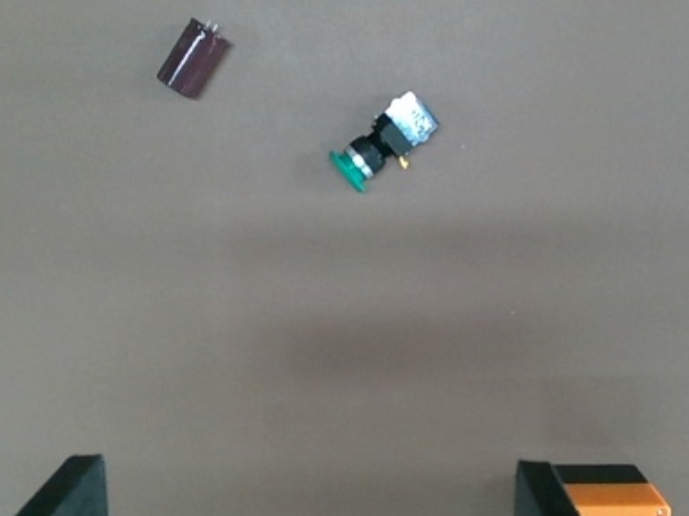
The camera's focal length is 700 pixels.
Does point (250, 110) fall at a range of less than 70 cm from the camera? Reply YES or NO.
YES
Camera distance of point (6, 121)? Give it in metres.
approximately 0.530 m
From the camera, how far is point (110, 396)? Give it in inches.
approximately 22.5 in
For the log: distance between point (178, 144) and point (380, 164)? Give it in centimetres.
approximately 15.4 cm
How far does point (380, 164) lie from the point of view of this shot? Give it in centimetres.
approximately 51.1 cm
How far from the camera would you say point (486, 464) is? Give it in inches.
approximately 22.6 in
